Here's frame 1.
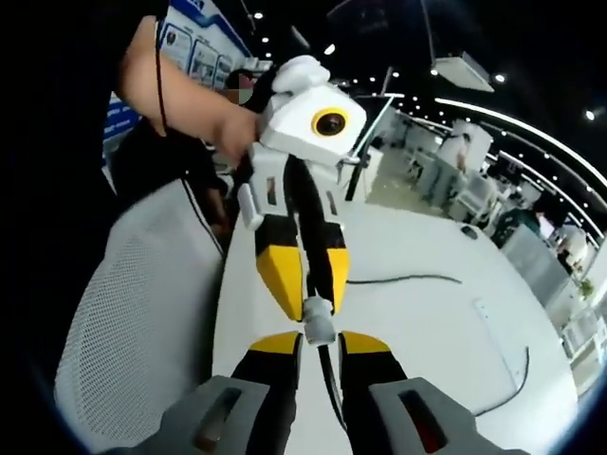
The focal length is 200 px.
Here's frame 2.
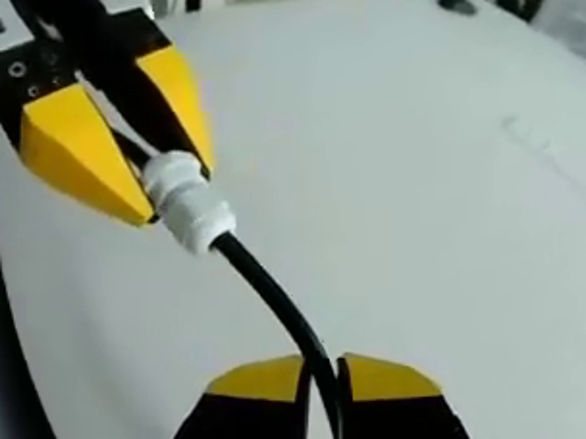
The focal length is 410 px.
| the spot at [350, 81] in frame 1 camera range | 359.9 centimeters |
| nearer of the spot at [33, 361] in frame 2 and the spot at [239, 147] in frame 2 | The spot at [33, 361] in frame 2 |
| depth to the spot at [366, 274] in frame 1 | 40.2 centimeters |
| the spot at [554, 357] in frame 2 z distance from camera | 26.8 centimeters |
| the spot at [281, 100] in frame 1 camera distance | 11.8 centimeters |
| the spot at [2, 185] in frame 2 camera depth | 30.3 centimeters |
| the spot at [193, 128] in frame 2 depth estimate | 12.8 centimeters |
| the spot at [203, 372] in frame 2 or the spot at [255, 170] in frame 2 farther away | The spot at [255, 170] in frame 2 |
